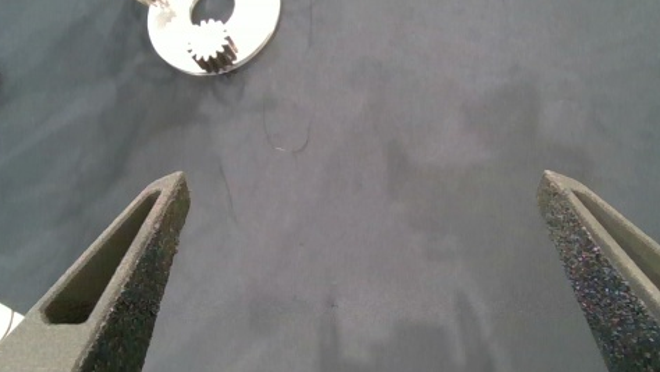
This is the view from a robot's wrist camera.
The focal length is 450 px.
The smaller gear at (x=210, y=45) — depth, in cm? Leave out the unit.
40.9
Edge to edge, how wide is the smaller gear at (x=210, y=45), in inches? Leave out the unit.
1.5
